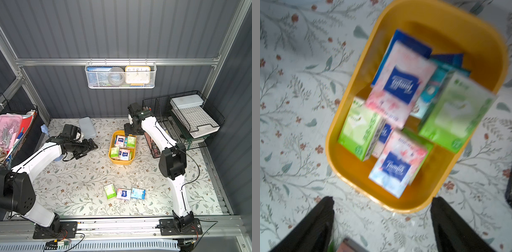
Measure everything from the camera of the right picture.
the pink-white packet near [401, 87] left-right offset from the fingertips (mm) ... right by 18
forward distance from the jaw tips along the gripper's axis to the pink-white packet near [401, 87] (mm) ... 96
